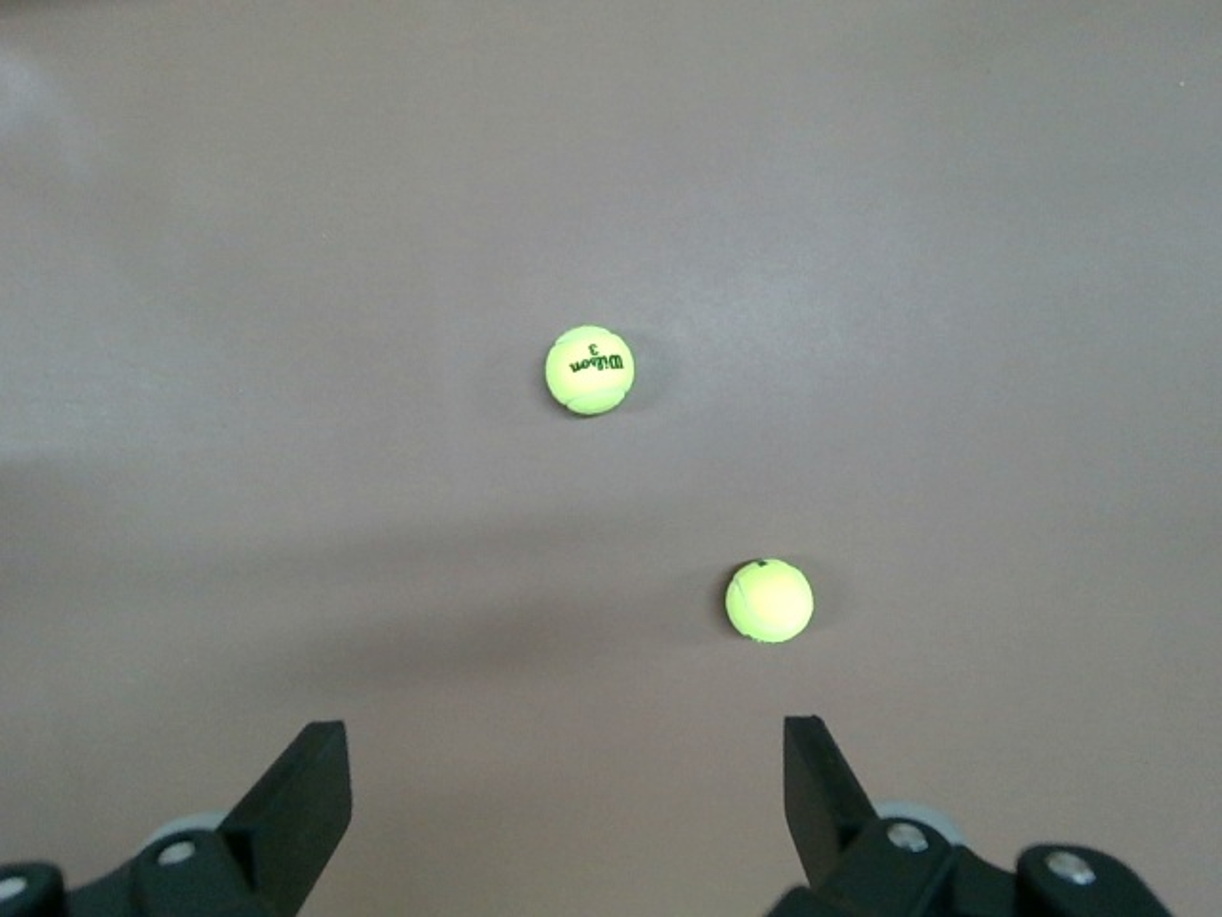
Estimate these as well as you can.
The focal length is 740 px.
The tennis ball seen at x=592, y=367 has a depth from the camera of 21.7 inches.
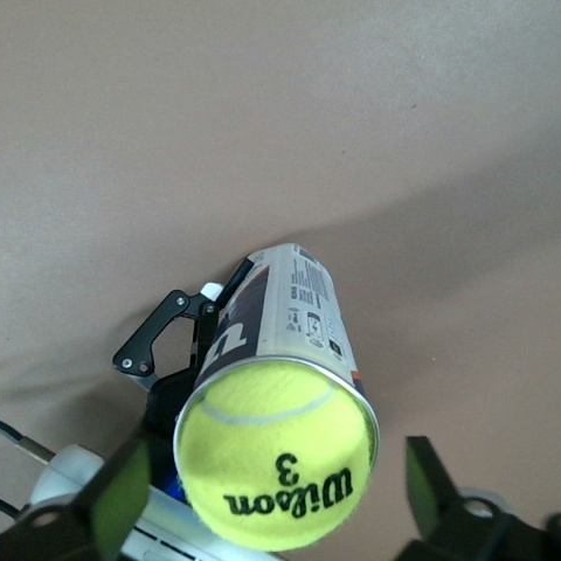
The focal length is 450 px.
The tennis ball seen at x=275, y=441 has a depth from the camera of 5.7 inches.
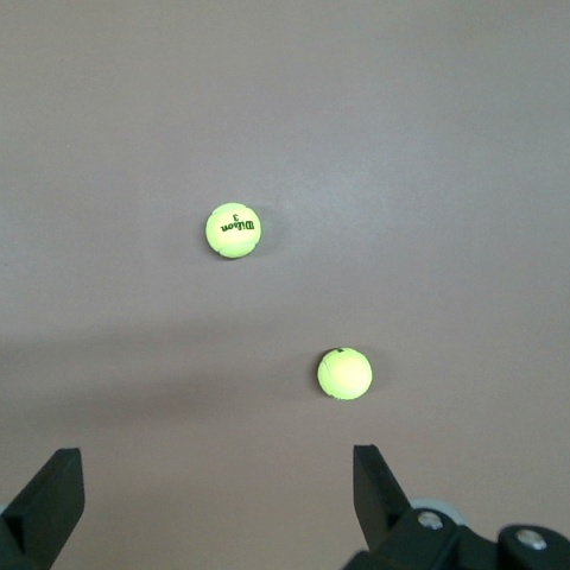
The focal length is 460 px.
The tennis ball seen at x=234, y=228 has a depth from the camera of 21.7 inches.
